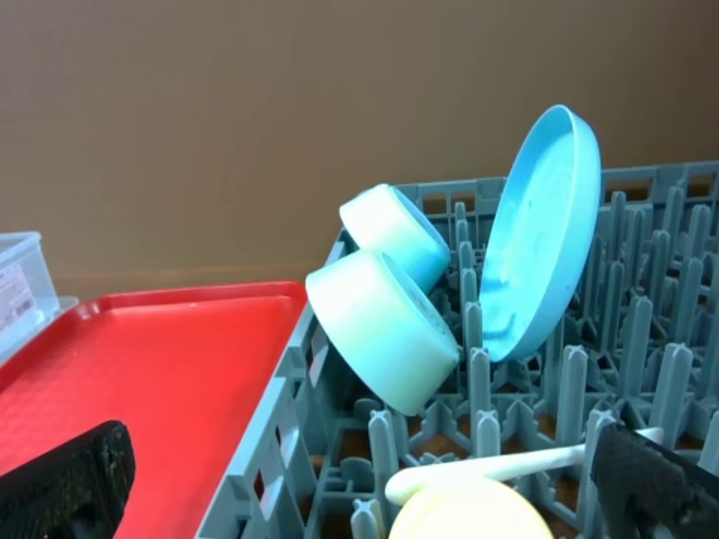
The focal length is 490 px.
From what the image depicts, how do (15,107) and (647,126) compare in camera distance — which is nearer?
(647,126)

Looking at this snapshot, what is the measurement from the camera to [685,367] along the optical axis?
0.851 feet

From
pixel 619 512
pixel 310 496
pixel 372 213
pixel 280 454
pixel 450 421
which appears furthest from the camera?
pixel 372 213

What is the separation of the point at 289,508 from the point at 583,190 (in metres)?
0.24

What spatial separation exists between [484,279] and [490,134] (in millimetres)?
194

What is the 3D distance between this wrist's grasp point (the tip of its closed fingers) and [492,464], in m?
0.16

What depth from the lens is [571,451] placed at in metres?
0.24

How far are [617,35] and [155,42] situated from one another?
50.5cm

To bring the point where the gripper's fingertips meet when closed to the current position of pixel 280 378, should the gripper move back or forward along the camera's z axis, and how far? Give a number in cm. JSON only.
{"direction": "forward", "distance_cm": 17.0}

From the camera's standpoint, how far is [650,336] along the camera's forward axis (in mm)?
409

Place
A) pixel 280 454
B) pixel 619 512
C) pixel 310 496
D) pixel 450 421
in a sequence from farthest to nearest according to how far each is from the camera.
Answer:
pixel 450 421
pixel 310 496
pixel 280 454
pixel 619 512

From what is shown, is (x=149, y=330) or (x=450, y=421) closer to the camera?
(x=450, y=421)

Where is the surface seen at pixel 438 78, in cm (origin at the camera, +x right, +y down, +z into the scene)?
(8.7, -20.9, 53.0)

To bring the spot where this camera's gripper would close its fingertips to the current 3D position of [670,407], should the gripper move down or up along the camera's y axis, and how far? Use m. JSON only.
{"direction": "down", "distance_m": 0.044}

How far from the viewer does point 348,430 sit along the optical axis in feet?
1.17

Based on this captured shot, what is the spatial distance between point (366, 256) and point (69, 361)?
0.36m

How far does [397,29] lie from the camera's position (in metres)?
0.52

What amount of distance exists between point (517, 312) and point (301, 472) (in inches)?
8.16

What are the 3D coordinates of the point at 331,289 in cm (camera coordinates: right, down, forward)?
(-1.6, 1.2, 29.2)

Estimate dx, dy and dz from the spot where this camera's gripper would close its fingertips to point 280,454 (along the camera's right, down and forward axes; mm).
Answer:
(-42, 63, 162)

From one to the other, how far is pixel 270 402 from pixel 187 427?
0.17 m

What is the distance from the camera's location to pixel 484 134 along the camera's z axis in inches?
21.59

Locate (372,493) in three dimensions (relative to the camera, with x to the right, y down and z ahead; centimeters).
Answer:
(0.8, 13.8, 29.9)

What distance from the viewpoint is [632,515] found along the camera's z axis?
8.2cm

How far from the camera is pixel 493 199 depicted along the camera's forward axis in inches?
21.78

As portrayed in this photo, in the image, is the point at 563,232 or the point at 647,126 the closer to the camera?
the point at 563,232

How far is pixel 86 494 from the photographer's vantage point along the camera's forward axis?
7.9 cm
